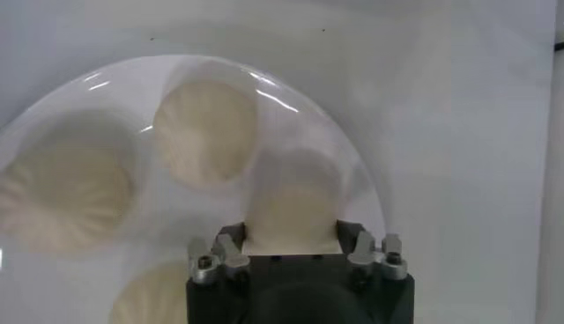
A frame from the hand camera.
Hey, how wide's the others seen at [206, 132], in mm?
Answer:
To fit around the others seen at [206, 132], the fingers should spread 76 mm.
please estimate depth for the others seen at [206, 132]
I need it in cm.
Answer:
Measured from the camera, the others seen at [206, 132] is 21.7 cm away.
